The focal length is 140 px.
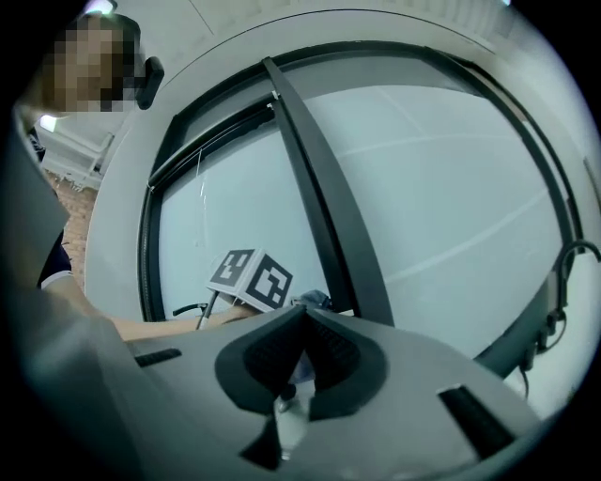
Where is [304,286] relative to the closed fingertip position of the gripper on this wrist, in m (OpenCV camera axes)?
(0.016, 0.073, 0.254)

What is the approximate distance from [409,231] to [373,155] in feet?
0.822

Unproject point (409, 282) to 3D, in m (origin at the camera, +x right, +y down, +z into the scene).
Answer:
(0.269, 0.109, 0.293)

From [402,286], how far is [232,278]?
366 millimetres

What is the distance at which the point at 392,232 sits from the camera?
325 mm

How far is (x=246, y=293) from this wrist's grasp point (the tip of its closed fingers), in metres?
0.051

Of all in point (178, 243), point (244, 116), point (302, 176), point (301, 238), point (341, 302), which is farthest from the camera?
point (178, 243)

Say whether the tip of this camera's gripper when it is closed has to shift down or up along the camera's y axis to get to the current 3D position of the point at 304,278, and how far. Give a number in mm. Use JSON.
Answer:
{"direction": "down", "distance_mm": 53}

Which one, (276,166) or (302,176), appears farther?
(276,166)

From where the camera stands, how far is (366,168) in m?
0.369

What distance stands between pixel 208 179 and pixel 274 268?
586 millimetres

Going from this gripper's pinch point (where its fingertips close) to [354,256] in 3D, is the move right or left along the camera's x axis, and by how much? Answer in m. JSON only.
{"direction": "right", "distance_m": 0.104}

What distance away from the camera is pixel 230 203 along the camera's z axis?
0.463 metres

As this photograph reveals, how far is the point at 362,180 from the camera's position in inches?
14.38

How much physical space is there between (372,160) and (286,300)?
0.439 metres

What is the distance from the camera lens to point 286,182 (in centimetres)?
42.6

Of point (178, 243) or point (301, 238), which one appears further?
point (178, 243)

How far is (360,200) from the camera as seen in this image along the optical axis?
0.358 metres

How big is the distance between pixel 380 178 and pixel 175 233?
0.825 meters

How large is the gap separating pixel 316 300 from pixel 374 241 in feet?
0.657

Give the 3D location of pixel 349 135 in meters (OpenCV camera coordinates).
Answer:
(0.162, -0.343, 0.401)

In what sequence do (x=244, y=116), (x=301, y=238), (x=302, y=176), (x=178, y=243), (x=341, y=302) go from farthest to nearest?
(x=178, y=243) > (x=244, y=116) > (x=301, y=238) > (x=302, y=176) > (x=341, y=302)

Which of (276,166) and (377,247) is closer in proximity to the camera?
(377,247)

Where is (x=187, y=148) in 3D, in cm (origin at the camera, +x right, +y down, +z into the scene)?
(-50.6, -39.7, 46.5)

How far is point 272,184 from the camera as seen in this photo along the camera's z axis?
436mm

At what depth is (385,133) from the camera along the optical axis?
37.5 cm

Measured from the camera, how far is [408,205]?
0.326m
